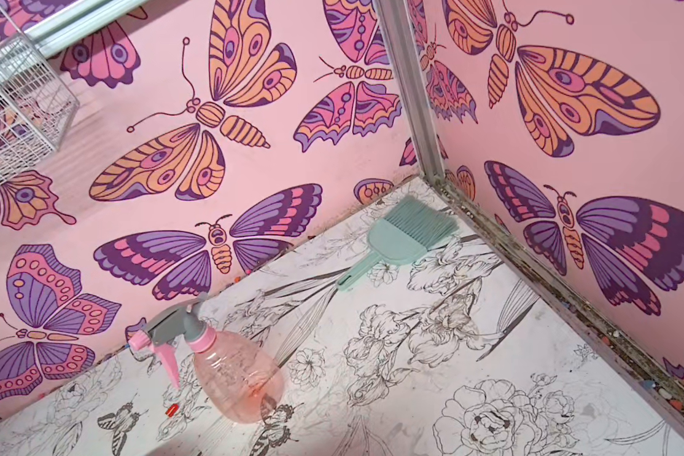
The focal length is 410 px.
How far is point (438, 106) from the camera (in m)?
0.649
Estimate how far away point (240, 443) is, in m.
0.516
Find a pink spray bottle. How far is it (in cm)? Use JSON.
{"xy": [238, 373], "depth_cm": 48.1}
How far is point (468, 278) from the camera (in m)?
0.553
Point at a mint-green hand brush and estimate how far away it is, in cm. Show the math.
Location: (414, 227)
Edge pixels: (338, 287), (435, 210)
Span in pixels = √((435 − 338)² + (287 − 210)²) = 124 px
Real span ≈ 18.7 cm
Distance from the camera = focal length × real span ÷ span in pixels = 410 × 18.7 ÷ 124 = 61.8 cm
